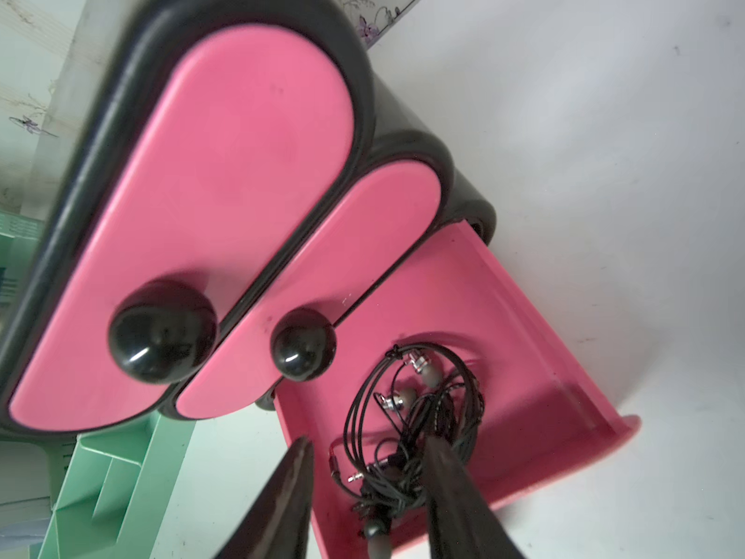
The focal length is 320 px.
Q: Quick one: lateral offset from the jaws to the bottom pink drawer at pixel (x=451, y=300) (centimeters)?
A: 5.4 centimeters to the right
Q: What's the remaining forward stroke to the bottom pink drawer (centimeters)?
A: 10.6 centimeters
